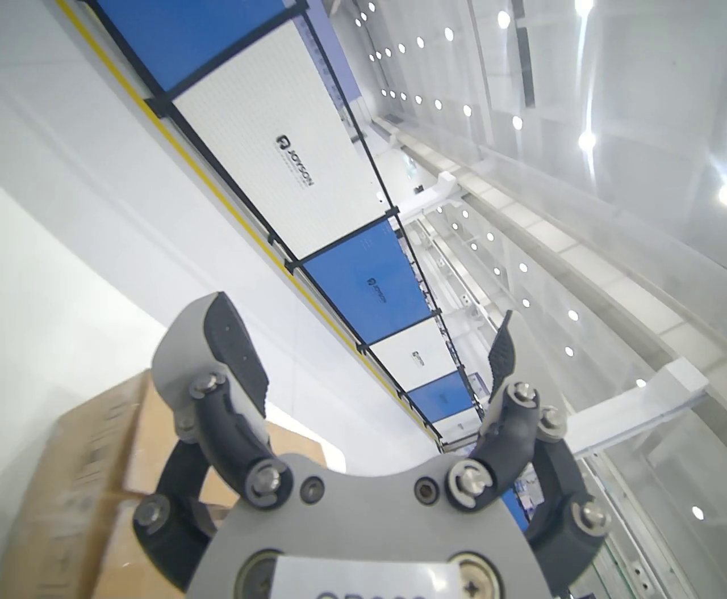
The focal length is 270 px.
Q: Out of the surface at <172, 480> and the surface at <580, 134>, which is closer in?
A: the surface at <172, 480>
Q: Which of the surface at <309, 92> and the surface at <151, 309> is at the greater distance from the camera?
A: the surface at <309, 92>
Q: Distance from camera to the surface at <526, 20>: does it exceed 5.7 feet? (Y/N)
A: Y
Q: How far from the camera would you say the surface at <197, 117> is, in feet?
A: 5.8 feet
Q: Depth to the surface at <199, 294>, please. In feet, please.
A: 4.6 feet
